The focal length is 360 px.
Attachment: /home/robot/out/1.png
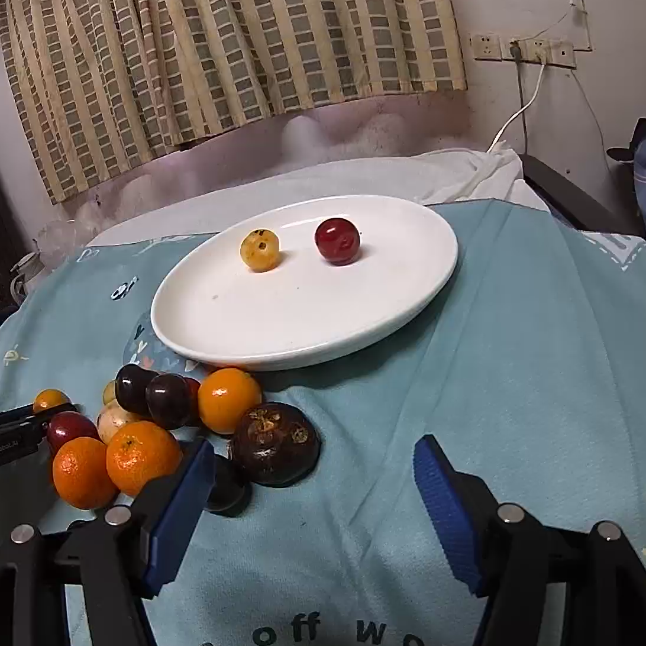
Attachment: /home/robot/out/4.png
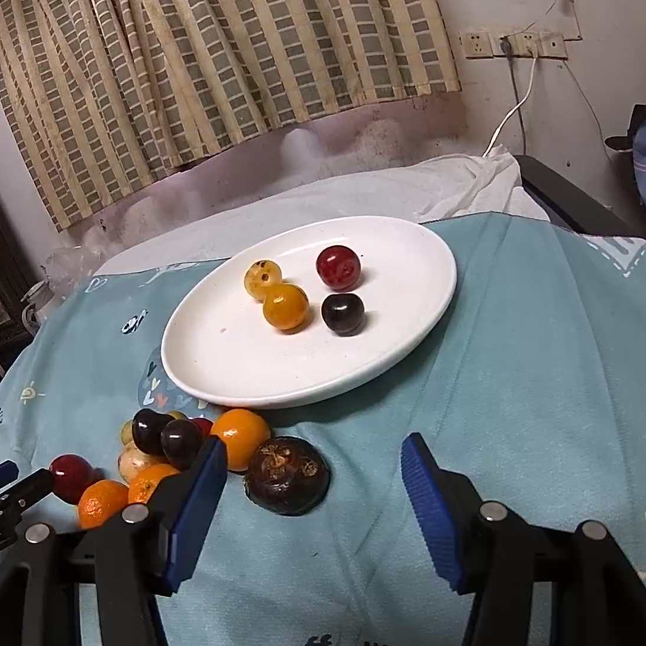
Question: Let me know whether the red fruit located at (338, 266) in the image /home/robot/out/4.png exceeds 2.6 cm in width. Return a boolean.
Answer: true

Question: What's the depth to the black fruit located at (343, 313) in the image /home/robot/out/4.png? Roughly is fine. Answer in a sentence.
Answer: In camera coordinates, the black fruit located at (343, 313) in the image /home/robot/out/4.png has a depth of 26 cm.

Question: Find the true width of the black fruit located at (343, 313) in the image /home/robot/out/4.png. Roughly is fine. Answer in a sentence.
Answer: The black fruit located at (343, 313) in the image /home/robot/out/4.png has a width of 3 cm.

